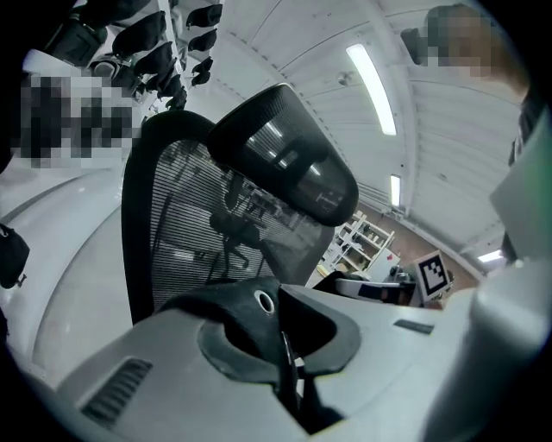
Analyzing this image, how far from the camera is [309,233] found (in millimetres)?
364

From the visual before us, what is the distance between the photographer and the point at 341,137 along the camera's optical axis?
2.59 m

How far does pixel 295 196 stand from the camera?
0.28 m

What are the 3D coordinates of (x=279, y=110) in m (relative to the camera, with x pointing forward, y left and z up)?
(0.149, -0.006, 0.154)

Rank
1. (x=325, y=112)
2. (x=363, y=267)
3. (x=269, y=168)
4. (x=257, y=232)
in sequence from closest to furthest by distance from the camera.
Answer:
(x=269, y=168) < (x=257, y=232) < (x=325, y=112) < (x=363, y=267)

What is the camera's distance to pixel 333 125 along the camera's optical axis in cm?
237.5

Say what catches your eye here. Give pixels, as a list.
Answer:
- metal eyelet [265, 301]

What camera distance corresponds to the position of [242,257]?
0.26 metres

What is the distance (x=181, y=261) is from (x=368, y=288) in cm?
30.6

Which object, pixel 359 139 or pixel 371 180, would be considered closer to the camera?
pixel 359 139

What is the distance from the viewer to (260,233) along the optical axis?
0.893 feet

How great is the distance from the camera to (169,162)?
0.462 ft

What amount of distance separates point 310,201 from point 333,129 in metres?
3.25

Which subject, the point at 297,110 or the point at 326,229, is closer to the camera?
the point at 297,110

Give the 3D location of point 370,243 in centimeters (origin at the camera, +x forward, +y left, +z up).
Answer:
(336.5, -283.4, -68.5)

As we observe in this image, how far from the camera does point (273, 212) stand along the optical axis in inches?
10.97

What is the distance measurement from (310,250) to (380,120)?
2009 millimetres

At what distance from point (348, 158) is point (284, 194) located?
391.6 centimetres
